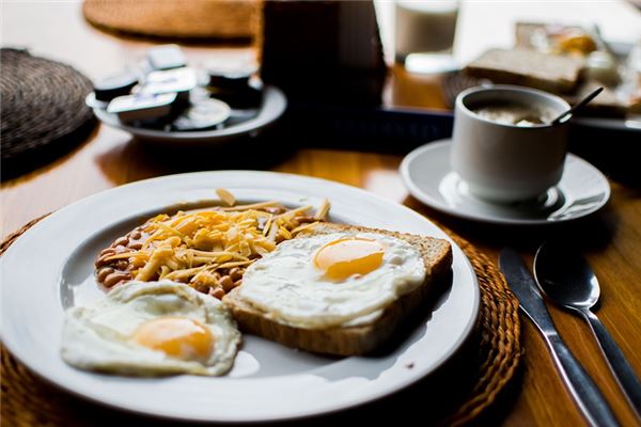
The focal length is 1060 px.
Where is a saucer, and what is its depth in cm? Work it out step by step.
Position in the image: (464, 204)
Opposite edges: (404, 180), (605, 202)
Apparent size = √((605 − 404)² + (202 − 180)²) = 202 px
Actual size ≈ 14.8 cm
Distance = focal length × actual size ÷ apparent size = 1060 × 14.8 ÷ 202 = 77.7 cm
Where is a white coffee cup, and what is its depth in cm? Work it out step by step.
Position in the image: (507, 144)
Opposite edges: (457, 97), (551, 186)
Apparent size = √((551 − 457)² + (186 − 97)²) = 129 px
Actual size ≈ 9.0 cm
Distance = focal length × actual size ÷ apparent size = 1060 × 9.0 ÷ 129 = 74.0 cm
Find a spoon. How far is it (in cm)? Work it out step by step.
Position in the image: (577, 106)
Opposite edges: (550, 124), (603, 88)
Apparent size = √((603 − 550)² + (124 − 88)²) = 64 px
Actual size ≈ 4.3 cm
Distance = focal length × actual size ÷ apparent size = 1060 × 4.3 ÷ 64 = 71.2 cm
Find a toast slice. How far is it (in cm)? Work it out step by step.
Position in the image: (359, 332)
Opposite edges: (248, 332), (451, 266)
Apparent size = √((451 − 248)² + (332 − 266)²) = 213 px
Actual size ≈ 11.9 cm
Distance = focal length × actual size ÷ apparent size = 1060 × 11.9 ÷ 213 = 59.2 cm
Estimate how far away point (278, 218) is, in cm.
70.1
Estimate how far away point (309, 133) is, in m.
0.876
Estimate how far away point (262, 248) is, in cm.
66.1
